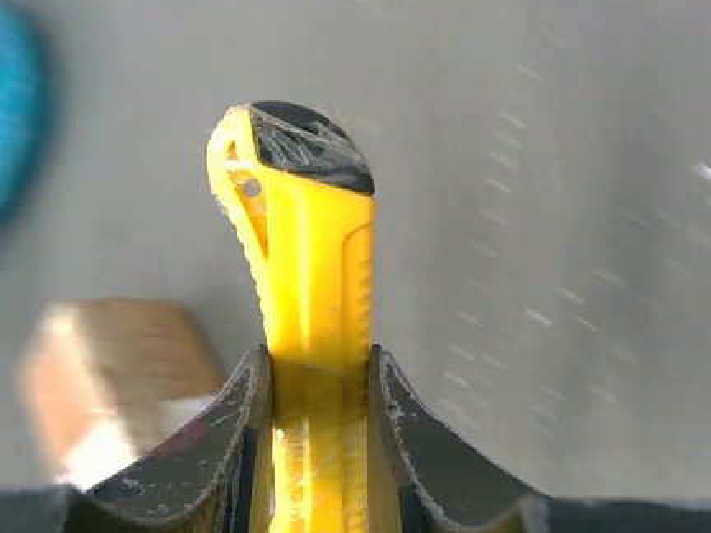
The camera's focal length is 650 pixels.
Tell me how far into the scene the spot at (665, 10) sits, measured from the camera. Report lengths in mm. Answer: 242 millimetres
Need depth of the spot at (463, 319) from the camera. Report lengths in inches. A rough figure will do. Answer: 11 inches
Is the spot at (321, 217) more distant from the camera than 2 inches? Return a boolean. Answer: True
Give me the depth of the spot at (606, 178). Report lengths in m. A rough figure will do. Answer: 0.25 metres
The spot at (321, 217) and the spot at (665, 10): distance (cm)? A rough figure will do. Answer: 19 centimetres
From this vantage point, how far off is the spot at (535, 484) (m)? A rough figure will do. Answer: 0.26 metres
